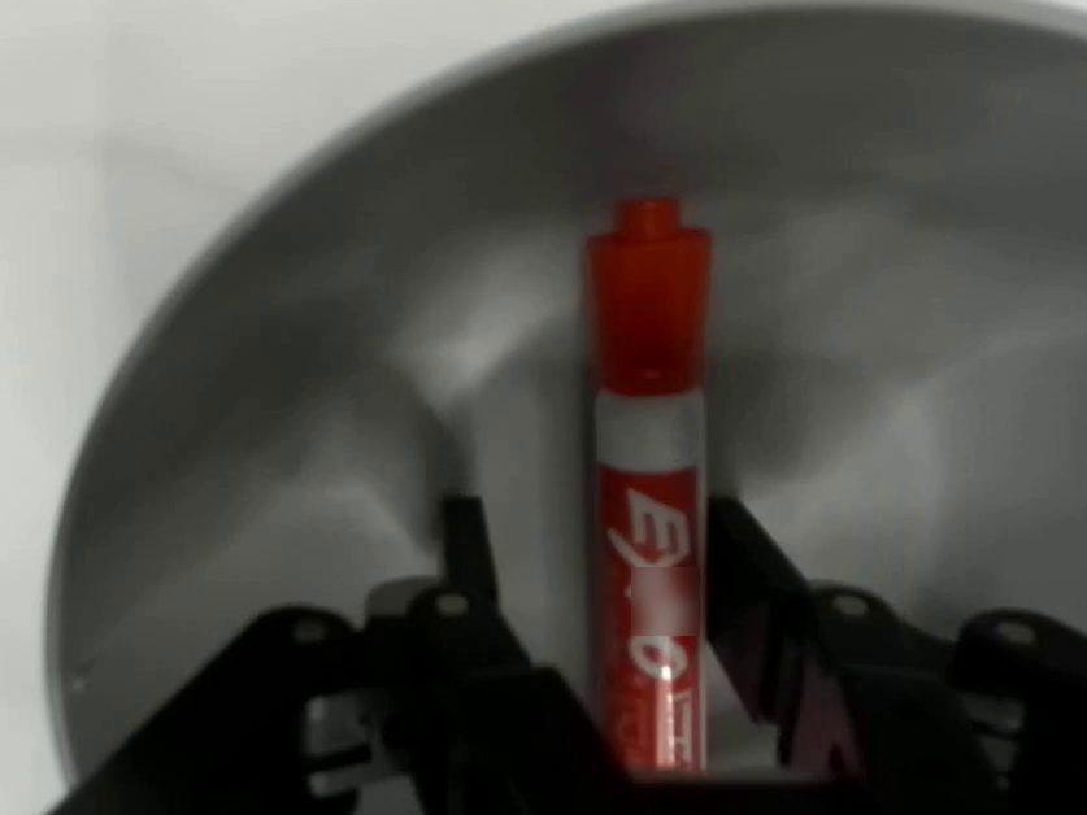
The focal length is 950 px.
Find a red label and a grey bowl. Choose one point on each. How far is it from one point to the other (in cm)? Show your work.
Red label: at (631, 608), depth ≈ 15.5 cm
Grey bowl: at (222, 527), depth ≈ 14.0 cm
Offset in the image plane ≈ 6.5 cm
Depth offset = 15.5 - 14.0 = 1.5 cm
Total distance = √(offset in the image plane² + depth offset²) = √(6.5² + 1.5²) = 6.7 cm
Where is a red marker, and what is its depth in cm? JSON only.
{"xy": [651, 432], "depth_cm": 14.8}
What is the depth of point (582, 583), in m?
0.180
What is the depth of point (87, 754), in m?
0.121
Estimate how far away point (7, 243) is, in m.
0.170
